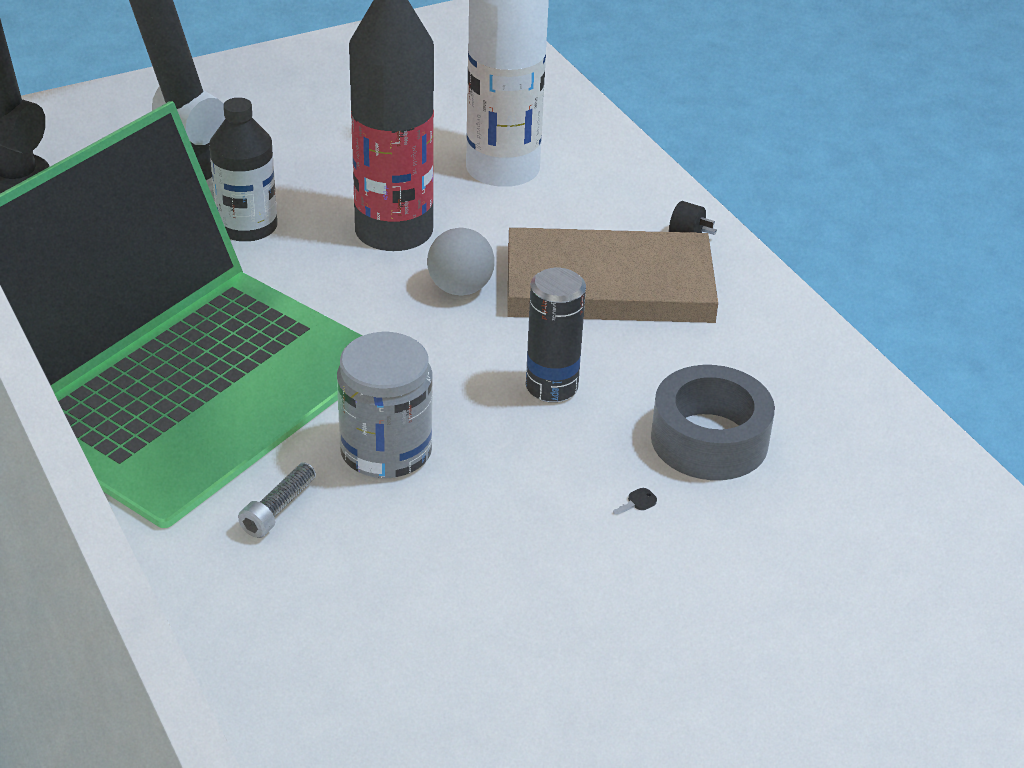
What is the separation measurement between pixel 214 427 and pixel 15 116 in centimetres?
46.8

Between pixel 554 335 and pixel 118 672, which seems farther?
pixel 554 335

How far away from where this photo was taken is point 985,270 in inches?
122.89

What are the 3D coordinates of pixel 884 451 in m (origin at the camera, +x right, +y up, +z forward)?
(0.363, -0.066, 1.664)

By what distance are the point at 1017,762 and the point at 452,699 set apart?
0.46 m

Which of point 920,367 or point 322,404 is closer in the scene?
point 322,404

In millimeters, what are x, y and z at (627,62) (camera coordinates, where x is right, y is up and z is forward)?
(247, 688, 3655)

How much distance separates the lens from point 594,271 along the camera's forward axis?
1.83 meters

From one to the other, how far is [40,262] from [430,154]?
43.4 cm

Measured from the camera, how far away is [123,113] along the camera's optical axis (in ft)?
6.85

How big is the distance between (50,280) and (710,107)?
210.7 cm

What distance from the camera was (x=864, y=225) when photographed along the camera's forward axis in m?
3.22

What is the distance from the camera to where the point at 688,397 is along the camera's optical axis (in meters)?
1.68

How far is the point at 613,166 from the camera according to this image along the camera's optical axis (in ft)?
6.67

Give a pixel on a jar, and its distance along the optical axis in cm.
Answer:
[385,405], 154.6 cm

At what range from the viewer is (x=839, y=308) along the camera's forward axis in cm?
302.0

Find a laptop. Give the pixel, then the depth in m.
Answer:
[157, 321], 1.755 m

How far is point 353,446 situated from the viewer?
1592 millimetres

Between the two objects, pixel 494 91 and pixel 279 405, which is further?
pixel 494 91
